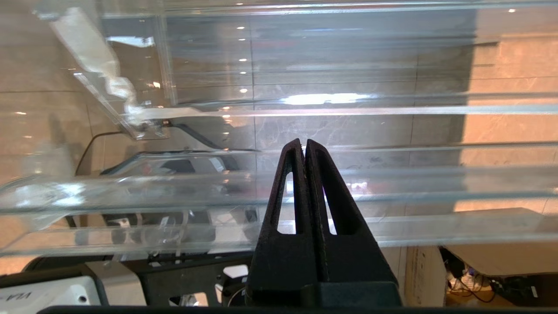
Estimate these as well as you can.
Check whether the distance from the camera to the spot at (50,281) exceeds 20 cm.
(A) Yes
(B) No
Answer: A
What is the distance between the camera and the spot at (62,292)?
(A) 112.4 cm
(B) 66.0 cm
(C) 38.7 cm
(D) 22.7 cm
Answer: C
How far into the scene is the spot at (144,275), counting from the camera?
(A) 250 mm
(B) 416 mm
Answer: B
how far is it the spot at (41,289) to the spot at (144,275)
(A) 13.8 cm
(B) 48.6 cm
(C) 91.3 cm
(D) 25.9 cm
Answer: A
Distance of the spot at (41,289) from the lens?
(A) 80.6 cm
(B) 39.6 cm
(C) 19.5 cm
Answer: B
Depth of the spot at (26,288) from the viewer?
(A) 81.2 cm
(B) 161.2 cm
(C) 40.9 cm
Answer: C
